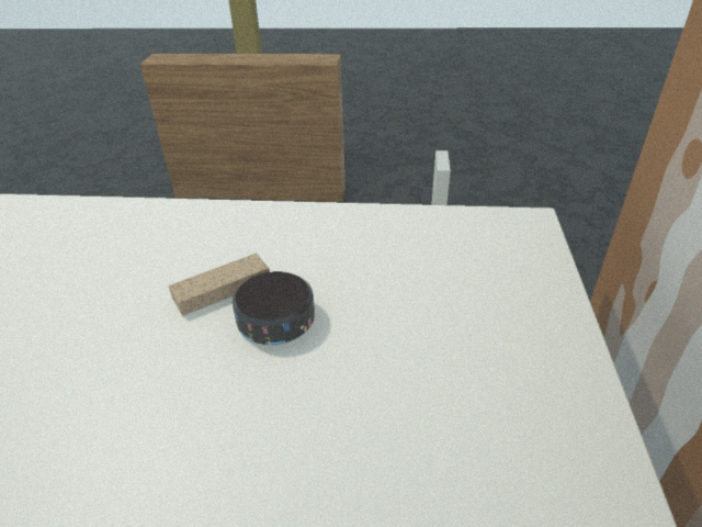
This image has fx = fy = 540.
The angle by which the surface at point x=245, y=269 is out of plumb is 89 deg.
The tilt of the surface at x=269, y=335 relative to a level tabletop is 90 deg.
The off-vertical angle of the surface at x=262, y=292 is 90 deg.
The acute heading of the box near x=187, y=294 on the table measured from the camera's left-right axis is 33 deg.
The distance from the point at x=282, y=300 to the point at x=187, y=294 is 113mm.
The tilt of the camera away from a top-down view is 52 deg.
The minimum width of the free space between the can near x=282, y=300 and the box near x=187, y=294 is 18mm.
